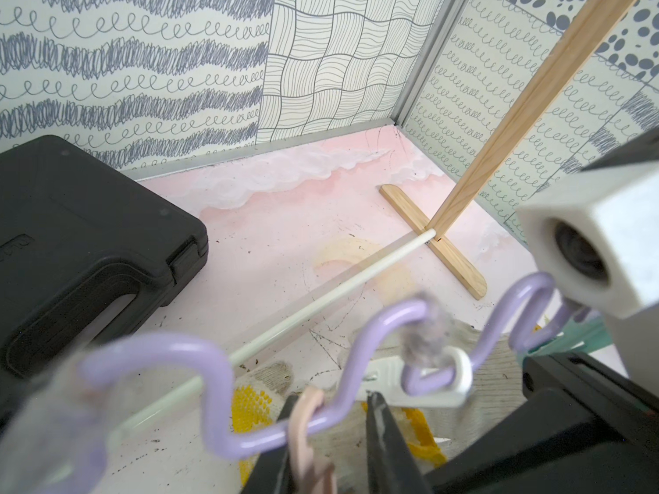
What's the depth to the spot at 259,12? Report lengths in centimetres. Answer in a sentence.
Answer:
From where the picture was taken, the spot at 259,12 is about 36.1 cm away.
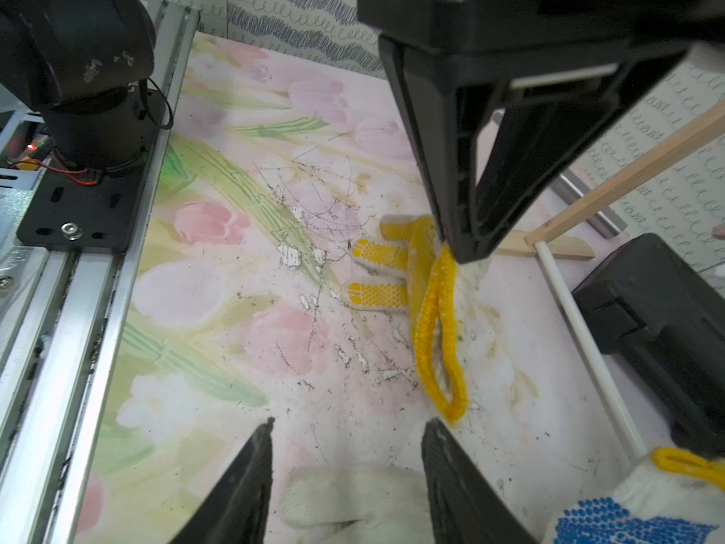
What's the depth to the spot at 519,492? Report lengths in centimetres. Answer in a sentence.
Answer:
From where the picture was taken, the spot at 519,492 is about 26.8 cm away.
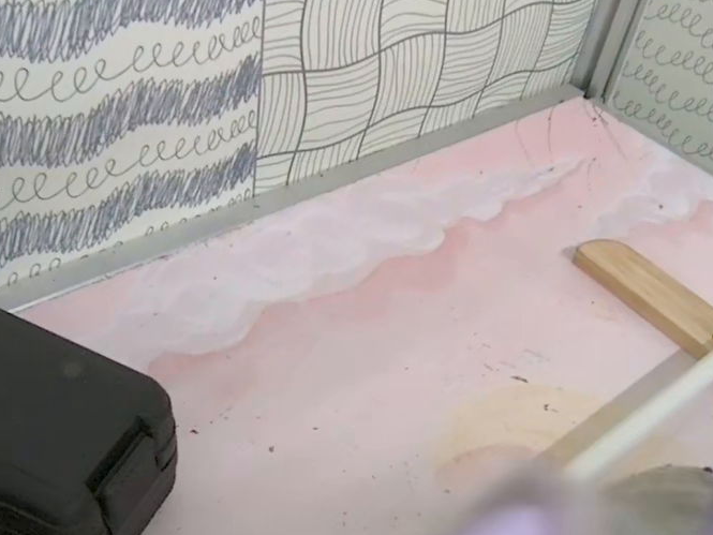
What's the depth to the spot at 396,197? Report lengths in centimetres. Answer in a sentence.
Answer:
From where the picture was taken, the spot at 396,197 is about 52.3 cm away.
